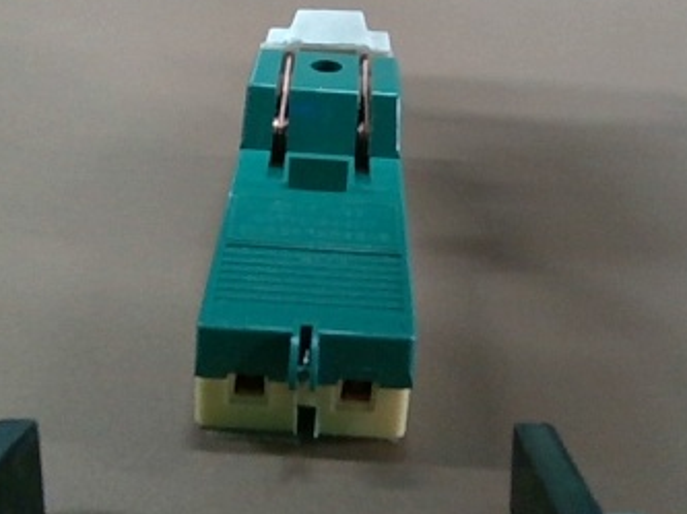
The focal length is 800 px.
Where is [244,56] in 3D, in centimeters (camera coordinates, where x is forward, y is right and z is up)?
(34.0, -4.3, 8.7)

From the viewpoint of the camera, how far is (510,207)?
0.253 m

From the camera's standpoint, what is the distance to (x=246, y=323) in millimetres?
157

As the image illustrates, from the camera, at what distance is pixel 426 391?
18.6 cm

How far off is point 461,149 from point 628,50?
0.152 meters

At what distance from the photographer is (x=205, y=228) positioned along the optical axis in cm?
23.3

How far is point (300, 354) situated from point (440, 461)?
0.127 ft

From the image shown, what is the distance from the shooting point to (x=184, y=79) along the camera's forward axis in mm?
317

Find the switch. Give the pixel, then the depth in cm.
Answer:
[308, 240], 17.9 cm

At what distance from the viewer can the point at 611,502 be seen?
0.164 meters

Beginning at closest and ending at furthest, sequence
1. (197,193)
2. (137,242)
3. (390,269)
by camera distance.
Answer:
(390,269) < (137,242) < (197,193)

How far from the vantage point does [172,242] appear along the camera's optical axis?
0.226 meters

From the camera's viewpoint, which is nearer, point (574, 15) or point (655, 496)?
point (655, 496)

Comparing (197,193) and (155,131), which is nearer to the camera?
(197,193)

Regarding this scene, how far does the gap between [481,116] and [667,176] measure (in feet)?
0.235

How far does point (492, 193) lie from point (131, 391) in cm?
13.4

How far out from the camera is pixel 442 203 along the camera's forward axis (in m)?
0.253

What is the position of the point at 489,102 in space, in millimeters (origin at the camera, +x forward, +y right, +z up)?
(319, 59, 63)
